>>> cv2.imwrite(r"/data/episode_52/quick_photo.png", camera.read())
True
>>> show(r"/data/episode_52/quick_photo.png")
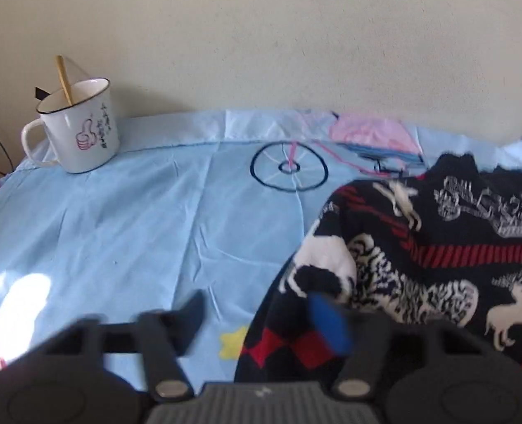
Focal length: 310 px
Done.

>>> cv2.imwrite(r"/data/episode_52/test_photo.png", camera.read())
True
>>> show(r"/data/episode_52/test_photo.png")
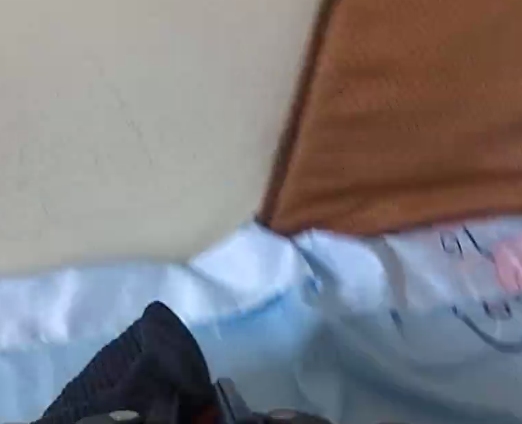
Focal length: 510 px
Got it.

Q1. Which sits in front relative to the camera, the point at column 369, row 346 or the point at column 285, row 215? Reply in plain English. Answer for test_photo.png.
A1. Looking at the point at column 369, row 346 and the point at column 285, row 215, the camera sits closer to the point at column 369, row 346.

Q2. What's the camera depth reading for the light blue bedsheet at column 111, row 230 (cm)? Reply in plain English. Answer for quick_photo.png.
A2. The distance from the camera to the light blue bedsheet at column 111, row 230 comes out to 23.7 centimeters.

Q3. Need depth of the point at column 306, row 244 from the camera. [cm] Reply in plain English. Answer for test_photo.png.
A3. Along the camera's viewing axis, the point at column 306, row 244 is 33.5 centimeters out.

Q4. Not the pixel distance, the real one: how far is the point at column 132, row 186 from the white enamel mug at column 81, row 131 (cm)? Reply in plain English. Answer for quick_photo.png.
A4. Between the point at column 132, row 186 and the white enamel mug at column 81, row 131, the distance is 8.8 centimeters.

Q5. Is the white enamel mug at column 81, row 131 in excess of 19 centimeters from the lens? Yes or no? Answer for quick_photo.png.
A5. yes

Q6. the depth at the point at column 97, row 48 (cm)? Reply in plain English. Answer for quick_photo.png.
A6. Along the camera's viewing axis, the point at column 97, row 48 is 29.7 centimeters out.

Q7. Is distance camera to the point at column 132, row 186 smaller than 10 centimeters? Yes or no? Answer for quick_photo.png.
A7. no

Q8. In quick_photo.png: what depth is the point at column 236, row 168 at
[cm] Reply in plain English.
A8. The point at column 236, row 168 has a depth from the camera of 29.5 centimeters.

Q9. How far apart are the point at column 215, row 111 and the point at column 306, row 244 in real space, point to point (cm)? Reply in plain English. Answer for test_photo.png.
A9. The actual distance between the point at column 215, row 111 and the point at column 306, row 244 is close to 10.5 centimeters.

